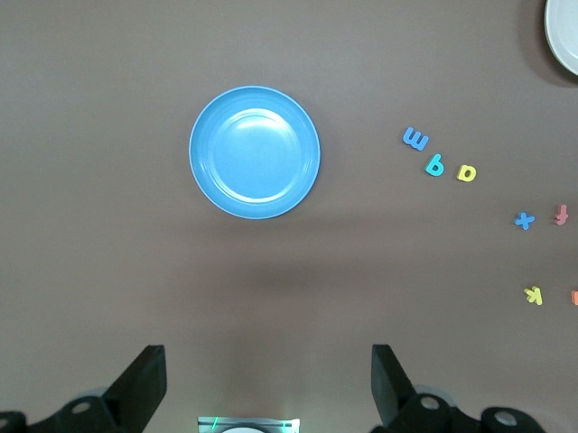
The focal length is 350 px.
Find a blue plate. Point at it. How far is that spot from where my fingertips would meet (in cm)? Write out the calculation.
Where the fingertips would meet: pixel (269, 352), depth ≈ 16.4 cm
Blue plate: pixel (254, 149), depth ≈ 54.2 cm
Ahead = object depth − fingertip depth = 54.2 − 16.4 = 37.8 cm
Right of the fingertips ≈ -4.8 cm
Down from the fingertips ≈ -17.3 cm
Total distance = √(ahead² + right² + down²) = √(37.8² + (-4.8)² + (-17.3)²) = 41.8 cm
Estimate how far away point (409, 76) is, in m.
0.518
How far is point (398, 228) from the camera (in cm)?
57.0
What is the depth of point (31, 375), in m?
0.652
